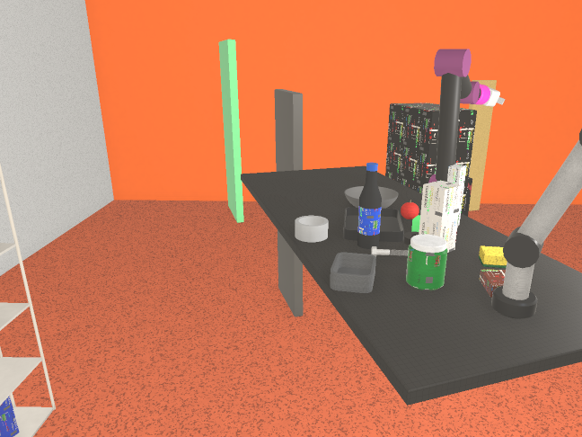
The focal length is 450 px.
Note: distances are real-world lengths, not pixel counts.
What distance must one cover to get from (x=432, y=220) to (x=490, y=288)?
0.26 m

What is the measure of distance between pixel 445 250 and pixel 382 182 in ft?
3.21

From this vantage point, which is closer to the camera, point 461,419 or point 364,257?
point 364,257

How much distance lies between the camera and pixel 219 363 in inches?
88.46

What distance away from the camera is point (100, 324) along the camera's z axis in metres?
2.62

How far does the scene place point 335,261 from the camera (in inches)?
41.77

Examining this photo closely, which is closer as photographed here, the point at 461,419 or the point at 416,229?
the point at 416,229

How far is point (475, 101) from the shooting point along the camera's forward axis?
1574 mm

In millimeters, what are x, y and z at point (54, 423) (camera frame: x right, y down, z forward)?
(-965, 836, 1905)

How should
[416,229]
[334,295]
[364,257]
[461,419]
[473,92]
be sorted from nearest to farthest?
1. [334,295]
2. [364,257]
3. [416,229]
4. [473,92]
5. [461,419]

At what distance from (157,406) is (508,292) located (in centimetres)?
162.2

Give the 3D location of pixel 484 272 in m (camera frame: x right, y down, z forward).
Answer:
(0.446, 0.125, 1.019)

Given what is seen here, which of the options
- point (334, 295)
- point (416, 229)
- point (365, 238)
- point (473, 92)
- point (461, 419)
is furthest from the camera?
point (461, 419)

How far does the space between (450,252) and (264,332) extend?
151.5cm

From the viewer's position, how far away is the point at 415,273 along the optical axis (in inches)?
39.23

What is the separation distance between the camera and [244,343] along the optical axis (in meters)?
2.40

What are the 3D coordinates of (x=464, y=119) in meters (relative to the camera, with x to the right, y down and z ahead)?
(0.855, -0.488, 2.193)

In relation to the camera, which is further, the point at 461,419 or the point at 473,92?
the point at 461,419

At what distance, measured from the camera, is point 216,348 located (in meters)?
2.37

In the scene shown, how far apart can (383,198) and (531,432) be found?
114.2cm

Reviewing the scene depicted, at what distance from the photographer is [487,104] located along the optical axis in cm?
166.5

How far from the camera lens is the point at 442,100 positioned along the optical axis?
134.8cm

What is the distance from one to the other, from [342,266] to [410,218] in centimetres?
43.5
